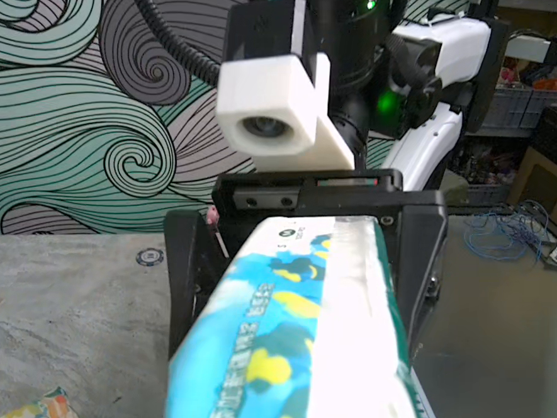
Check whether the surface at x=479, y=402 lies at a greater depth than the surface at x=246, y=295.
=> Yes
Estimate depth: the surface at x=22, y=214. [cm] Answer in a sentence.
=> The camera is 72.4 cm from the surface at x=22, y=214.
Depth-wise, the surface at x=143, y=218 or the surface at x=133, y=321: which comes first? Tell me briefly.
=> Looks like the surface at x=133, y=321.
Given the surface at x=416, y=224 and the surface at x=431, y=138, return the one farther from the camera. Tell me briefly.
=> the surface at x=431, y=138
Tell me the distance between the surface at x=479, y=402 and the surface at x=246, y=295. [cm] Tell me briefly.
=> About 47.2 cm apart.
